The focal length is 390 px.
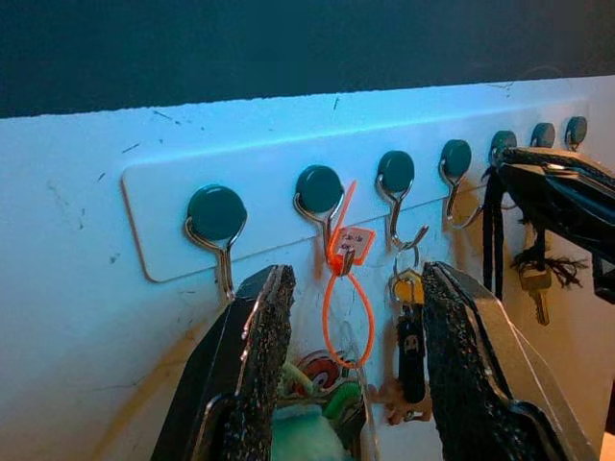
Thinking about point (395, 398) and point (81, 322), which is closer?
point (81, 322)

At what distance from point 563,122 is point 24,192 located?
0.234m

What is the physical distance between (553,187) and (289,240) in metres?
0.096

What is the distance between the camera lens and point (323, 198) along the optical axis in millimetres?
125

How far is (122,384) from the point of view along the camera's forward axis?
0.105 m

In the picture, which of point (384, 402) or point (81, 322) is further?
point (384, 402)

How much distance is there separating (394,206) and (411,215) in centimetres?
1.5

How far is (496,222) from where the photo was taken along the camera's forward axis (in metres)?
0.183

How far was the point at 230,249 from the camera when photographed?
0.364ft

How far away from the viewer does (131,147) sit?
0.314 ft

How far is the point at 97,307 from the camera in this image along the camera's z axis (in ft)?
0.321

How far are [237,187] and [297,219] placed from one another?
23 millimetres

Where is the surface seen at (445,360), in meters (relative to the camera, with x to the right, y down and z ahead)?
(0.029, 0.028, 0.084)

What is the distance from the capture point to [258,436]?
7.5 centimetres

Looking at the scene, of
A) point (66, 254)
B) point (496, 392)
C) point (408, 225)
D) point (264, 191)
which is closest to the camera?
point (496, 392)

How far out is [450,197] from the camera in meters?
0.168

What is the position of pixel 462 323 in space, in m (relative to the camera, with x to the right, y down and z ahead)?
(0.031, 0.019, 0.080)

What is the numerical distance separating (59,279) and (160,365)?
37 millimetres

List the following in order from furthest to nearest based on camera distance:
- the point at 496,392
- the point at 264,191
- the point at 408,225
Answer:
the point at 408,225 > the point at 264,191 > the point at 496,392

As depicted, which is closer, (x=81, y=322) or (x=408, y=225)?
(x=81, y=322)

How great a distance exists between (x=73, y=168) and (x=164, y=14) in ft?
0.140

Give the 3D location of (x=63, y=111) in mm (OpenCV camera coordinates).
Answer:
(-54, -26, 86)

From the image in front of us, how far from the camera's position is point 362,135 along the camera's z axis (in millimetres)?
134
